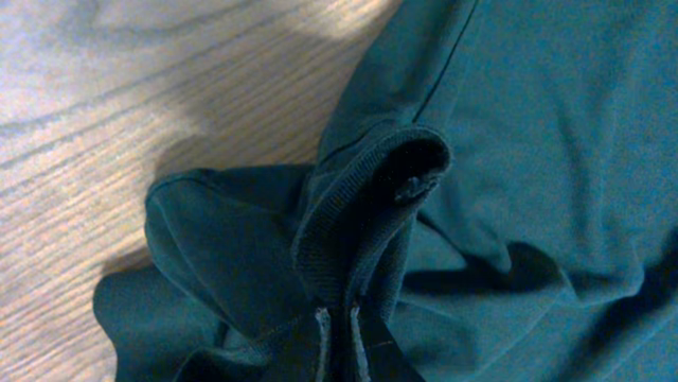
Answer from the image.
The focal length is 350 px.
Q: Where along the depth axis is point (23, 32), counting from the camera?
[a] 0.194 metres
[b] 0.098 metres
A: a
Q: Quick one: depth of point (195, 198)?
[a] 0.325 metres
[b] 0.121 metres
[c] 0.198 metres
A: c
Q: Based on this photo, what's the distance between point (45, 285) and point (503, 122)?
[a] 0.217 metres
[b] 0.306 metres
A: b
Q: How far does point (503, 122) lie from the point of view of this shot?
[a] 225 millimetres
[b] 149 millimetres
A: a
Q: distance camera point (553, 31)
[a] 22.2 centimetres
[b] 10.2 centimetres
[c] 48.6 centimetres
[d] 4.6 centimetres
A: a
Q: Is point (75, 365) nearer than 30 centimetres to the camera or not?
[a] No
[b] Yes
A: b
